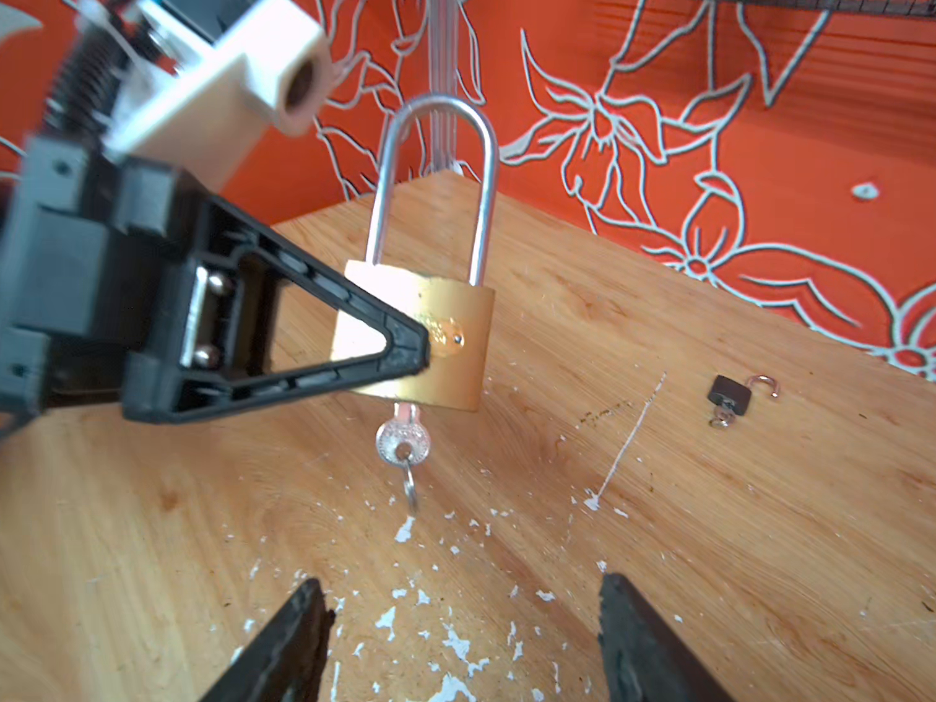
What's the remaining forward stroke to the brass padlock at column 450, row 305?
3.4 in

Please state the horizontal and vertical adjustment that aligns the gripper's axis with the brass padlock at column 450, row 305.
left: 0.1 in, up: 1.3 in

